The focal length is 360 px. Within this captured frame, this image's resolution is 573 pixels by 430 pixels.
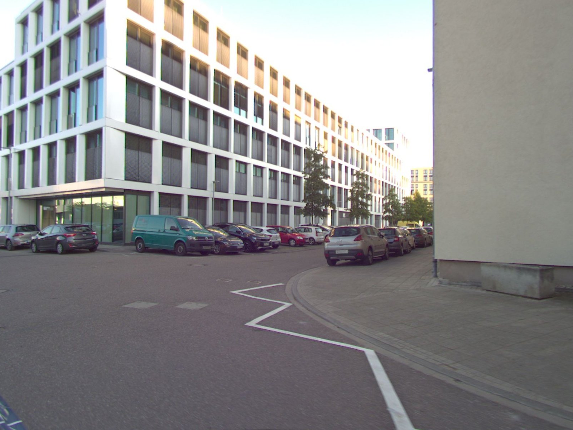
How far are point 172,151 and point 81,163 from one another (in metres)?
5.79

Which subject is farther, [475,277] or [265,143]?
[265,143]

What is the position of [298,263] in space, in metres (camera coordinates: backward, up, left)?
(-15.66, -2.04, -0.51)

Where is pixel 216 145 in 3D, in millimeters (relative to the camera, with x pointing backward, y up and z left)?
(-28751, 5506, 5731)

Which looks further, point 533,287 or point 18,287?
point 18,287

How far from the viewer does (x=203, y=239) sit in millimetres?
17026

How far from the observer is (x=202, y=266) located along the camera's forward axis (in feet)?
40.9

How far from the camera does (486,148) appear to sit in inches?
347

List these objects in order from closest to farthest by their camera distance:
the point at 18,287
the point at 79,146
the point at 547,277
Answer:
the point at 547,277 < the point at 18,287 < the point at 79,146

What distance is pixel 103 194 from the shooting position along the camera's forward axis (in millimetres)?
22530

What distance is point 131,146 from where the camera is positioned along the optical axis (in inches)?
861

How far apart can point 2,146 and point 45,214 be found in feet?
32.1

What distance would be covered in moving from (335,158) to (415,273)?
41.3 meters

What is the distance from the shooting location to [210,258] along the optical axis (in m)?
15.8

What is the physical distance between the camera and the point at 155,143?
23210 millimetres

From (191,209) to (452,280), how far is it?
68.3ft

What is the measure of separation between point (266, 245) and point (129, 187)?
9052 mm

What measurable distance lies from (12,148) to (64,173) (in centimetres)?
1092

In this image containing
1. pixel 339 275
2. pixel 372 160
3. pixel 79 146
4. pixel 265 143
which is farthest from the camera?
pixel 372 160

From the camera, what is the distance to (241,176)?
3189cm

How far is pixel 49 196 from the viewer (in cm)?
2423

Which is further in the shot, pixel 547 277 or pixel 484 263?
pixel 484 263

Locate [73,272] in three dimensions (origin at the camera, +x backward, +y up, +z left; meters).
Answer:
(-10.34, -1.66, 6.34)
